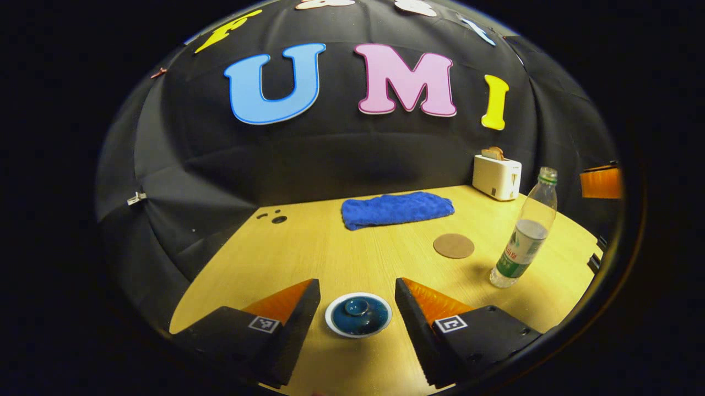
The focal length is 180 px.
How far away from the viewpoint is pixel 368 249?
37.0cm

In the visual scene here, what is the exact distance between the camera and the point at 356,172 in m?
0.60

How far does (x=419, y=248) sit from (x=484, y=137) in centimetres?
62.8

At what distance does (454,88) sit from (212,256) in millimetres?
1218

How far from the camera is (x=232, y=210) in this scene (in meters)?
0.59

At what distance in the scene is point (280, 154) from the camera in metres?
0.52

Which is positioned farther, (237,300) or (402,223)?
(402,223)

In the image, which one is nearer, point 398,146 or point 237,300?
point 237,300

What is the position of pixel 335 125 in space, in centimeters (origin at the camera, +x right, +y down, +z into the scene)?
(-5.2, -26.5, 49.3)

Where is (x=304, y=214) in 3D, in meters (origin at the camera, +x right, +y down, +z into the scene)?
(-0.161, 0.052, 0.573)

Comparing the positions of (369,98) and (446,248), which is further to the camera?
(369,98)

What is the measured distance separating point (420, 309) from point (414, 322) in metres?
0.01

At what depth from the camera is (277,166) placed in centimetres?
54.3

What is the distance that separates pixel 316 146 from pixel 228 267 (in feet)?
1.54

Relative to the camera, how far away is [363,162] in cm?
57.8

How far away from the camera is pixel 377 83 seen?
42.5cm

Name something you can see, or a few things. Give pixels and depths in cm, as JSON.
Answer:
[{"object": "coaster", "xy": [453, 246], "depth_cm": 32.8}, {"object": "table", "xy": [330, 258], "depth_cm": 34.8}, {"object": "teacup", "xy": [358, 314], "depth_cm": 15.6}, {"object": "toaster", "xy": [496, 175], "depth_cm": 46.6}, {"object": "blue towel", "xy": [397, 210], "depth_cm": 50.4}]

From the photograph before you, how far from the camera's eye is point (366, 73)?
0.40 meters
